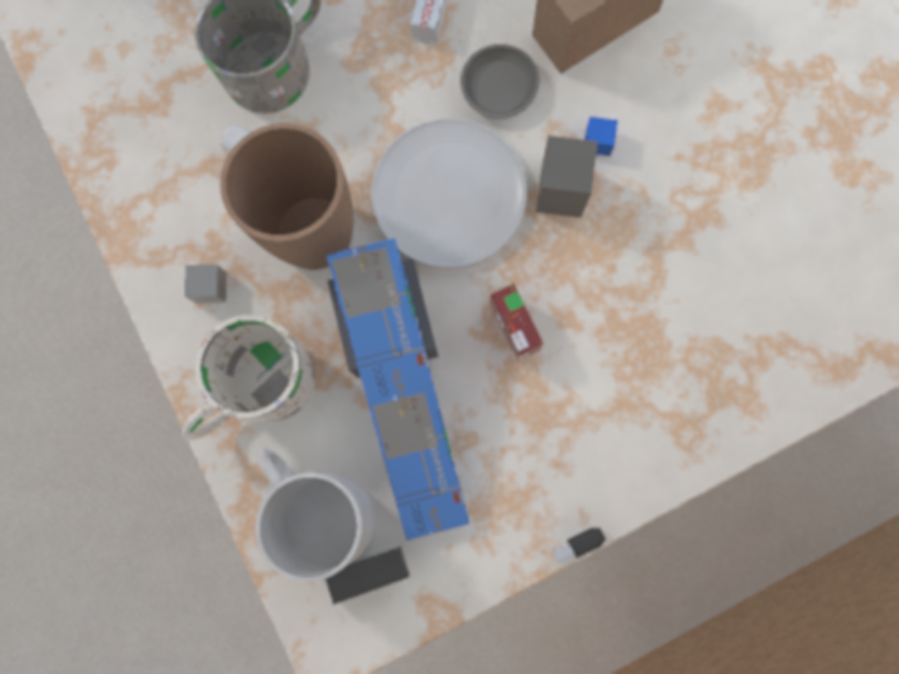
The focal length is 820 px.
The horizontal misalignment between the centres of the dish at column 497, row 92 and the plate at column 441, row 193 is 11.4 cm.
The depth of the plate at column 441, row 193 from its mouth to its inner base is 0.8 cm.
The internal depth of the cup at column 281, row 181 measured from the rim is 12.7 cm.
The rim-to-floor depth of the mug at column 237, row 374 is 8.1 cm.
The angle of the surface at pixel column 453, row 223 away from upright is 90°.
